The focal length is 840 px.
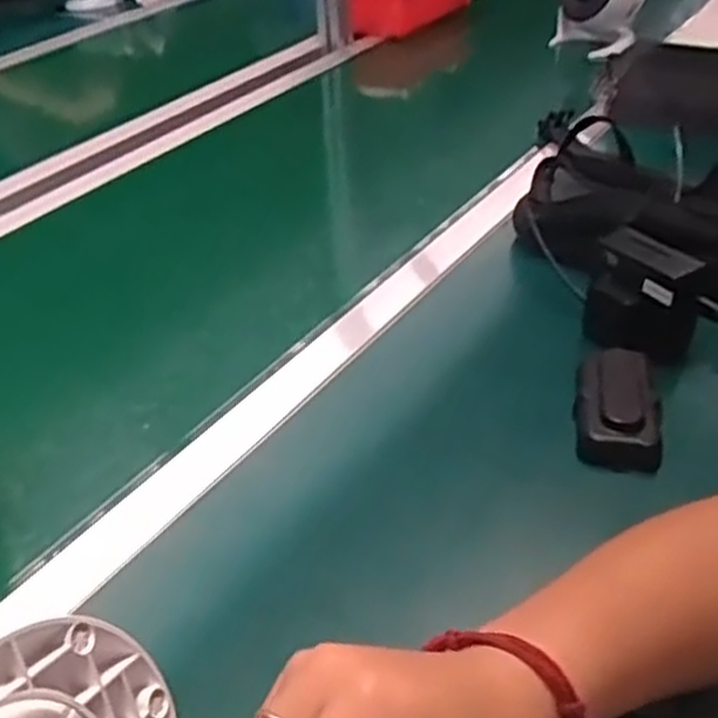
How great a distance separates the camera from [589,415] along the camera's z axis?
21.34 inches

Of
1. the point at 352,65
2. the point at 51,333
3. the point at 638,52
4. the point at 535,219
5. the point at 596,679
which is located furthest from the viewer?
the point at 352,65

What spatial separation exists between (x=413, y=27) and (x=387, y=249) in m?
0.363

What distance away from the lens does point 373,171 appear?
148.9cm

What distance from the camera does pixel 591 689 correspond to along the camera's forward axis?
345 millimetres

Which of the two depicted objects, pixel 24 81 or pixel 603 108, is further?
pixel 24 81

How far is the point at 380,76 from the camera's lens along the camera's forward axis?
1.397 m

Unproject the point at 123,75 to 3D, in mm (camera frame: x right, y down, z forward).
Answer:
(-470, -558, 1727)

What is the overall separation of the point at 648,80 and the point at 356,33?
54.7 cm

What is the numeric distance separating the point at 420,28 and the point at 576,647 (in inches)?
50.80

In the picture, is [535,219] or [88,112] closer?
[535,219]

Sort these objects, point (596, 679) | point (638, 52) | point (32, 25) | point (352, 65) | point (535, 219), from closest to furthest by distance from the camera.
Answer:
point (596, 679)
point (535, 219)
point (638, 52)
point (352, 65)
point (32, 25)

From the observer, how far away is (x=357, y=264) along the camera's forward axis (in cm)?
150.8

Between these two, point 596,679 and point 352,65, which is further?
point 352,65

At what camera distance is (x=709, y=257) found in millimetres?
675

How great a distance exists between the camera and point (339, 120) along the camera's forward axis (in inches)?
56.11

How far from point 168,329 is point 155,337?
2.3cm

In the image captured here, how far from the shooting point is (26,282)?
34.37 inches

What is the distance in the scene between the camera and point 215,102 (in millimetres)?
1178

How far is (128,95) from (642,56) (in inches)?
43.47

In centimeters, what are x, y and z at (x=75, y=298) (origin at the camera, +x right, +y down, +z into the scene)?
(-30.6, -6.4, 91.0)

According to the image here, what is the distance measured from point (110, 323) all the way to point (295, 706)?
76.8 centimetres

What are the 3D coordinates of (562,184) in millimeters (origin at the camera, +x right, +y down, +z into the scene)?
(186, -158, 809)
